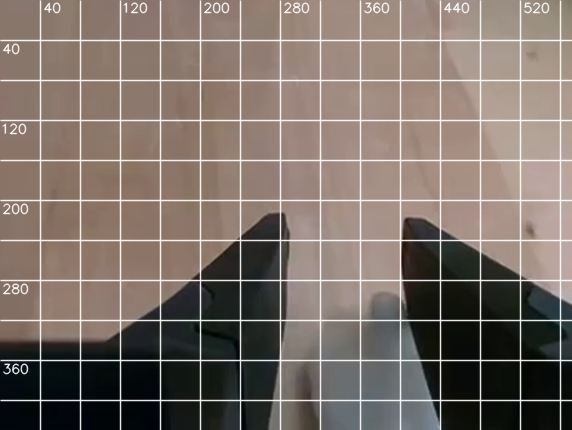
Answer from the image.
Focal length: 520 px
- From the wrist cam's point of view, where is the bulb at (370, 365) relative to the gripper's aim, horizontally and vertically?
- 7 mm to the right / 41 mm down
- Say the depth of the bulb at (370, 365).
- 128 mm
